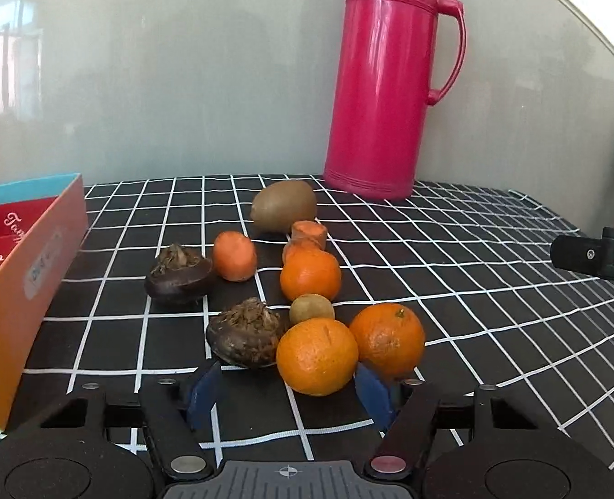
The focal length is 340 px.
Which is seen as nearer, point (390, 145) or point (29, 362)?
point (29, 362)

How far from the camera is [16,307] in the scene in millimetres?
136

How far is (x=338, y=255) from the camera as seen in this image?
295mm

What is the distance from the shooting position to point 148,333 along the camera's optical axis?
0.604ft

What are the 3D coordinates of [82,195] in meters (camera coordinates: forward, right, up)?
(0.269, -0.210, 0.057)

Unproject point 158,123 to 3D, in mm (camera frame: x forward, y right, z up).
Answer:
(436, -209, 187)

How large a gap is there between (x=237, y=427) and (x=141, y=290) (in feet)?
0.426

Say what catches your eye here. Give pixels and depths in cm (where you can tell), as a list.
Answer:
- small green fruit [312,309]
- tall pink thermos [389,83]: 39.2 cm
- kiwi [284,206]: 29.5 cm

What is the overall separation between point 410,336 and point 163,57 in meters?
0.466

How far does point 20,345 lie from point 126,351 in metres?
0.067

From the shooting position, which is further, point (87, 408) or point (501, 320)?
point (501, 320)

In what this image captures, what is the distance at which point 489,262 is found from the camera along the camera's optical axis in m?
0.330

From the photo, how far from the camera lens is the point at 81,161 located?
419 millimetres

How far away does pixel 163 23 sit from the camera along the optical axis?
1.215 ft

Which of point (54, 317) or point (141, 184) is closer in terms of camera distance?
point (54, 317)

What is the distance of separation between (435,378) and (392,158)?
0.325m

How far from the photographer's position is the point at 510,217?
49.1 cm

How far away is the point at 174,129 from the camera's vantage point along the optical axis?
0.448 meters
